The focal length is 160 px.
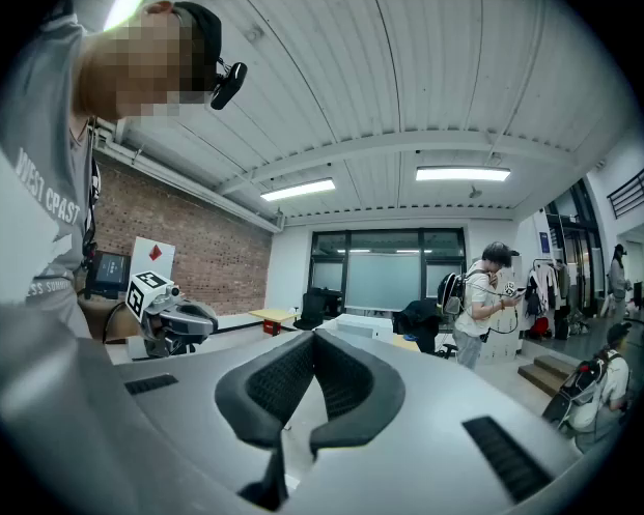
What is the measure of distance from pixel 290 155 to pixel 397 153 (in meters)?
1.44

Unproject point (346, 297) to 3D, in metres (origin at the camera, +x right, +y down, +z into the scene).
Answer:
(0.608, 0.986, 3.729)

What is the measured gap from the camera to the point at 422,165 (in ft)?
5.92

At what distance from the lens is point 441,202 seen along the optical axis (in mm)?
2632

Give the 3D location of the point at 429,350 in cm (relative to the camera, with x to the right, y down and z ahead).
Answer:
(138.5, 119.1, 161.8)

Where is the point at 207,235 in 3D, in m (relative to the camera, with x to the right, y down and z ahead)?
(-2.231, -0.424, 2.618)

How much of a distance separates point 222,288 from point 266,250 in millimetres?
1610

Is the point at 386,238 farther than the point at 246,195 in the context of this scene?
Yes

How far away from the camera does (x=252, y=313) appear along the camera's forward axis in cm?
219.5

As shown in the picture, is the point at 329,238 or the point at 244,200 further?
the point at 329,238

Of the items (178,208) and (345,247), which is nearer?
(178,208)

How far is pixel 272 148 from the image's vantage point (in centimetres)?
178.5

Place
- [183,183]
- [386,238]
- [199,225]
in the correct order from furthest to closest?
[386,238], [199,225], [183,183]

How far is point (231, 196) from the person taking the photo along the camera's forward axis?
3.03m

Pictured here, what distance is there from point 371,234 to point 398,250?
0.76 metres

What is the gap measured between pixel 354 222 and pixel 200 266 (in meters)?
3.37

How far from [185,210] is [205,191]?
1.820 feet

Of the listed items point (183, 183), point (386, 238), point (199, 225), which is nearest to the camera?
point (183, 183)

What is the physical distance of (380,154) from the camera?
178.5 cm

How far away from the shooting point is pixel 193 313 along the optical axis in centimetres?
24.7

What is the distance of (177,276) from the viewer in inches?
82.04

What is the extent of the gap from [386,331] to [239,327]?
139.40 inches

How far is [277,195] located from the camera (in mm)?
2294
